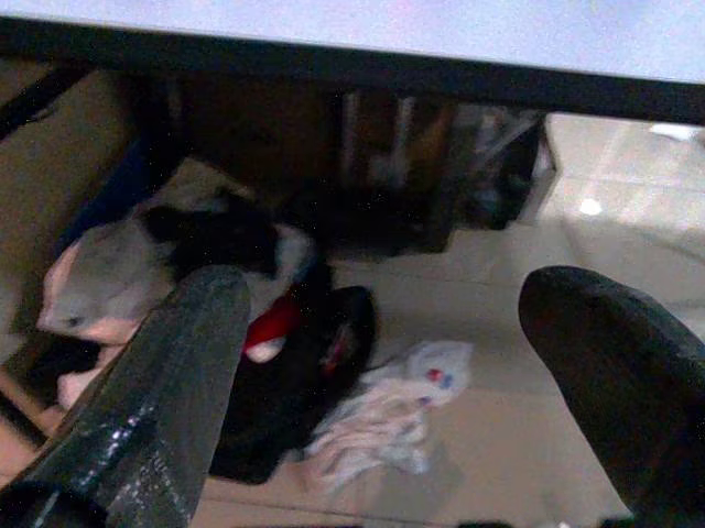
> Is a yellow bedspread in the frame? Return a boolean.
False
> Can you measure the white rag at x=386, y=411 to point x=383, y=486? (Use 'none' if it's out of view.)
12.0 centimetres.
